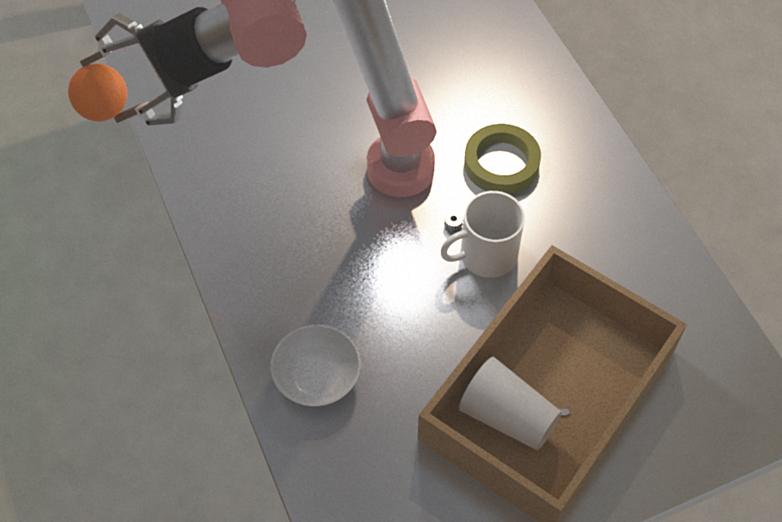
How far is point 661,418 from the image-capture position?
140.1cm

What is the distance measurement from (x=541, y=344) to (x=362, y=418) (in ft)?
0.837

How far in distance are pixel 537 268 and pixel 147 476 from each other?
996 mm

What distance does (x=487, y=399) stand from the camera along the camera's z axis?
4.387 ft

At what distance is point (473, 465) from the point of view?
1.330 meters

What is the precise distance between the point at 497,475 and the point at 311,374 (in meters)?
0.281

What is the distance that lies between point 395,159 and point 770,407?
593mm

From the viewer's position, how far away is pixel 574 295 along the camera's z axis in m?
1.487

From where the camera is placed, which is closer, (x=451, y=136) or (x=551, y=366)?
(x=551, y=366)

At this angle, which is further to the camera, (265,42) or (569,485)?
(569,485)

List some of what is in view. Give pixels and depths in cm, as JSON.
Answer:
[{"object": "gear", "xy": [453, 221], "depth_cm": 155.8}, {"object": "mug", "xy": [492, 224], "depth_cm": 153.8}]

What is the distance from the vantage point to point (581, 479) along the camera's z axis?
4.201 feet

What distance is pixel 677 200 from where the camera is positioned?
2.406 metres

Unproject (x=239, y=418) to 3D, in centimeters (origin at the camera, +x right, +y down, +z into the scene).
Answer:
(-29.4, 30.4, 213.9)

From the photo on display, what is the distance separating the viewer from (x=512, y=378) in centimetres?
135.0

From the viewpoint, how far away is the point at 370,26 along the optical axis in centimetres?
129.4

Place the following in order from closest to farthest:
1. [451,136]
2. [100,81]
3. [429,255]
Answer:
[100,81] → [429,255] → [451,136]

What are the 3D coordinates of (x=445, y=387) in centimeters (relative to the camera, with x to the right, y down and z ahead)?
(6.6, 15.4, 134.2)
